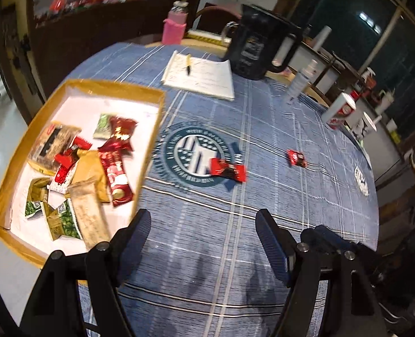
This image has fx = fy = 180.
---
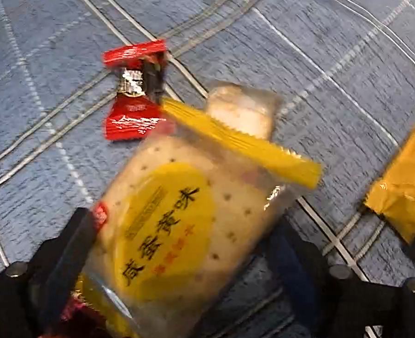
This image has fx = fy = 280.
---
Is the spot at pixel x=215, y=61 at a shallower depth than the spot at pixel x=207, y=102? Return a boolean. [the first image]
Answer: False
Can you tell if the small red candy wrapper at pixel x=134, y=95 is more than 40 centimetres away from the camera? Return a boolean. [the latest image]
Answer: False
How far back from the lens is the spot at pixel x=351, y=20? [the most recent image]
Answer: 16.9 centimetres
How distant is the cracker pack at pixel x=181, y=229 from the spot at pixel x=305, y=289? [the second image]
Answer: 5.1 centimetres
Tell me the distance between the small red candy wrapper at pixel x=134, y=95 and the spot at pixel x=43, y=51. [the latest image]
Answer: 9.8 centimetres
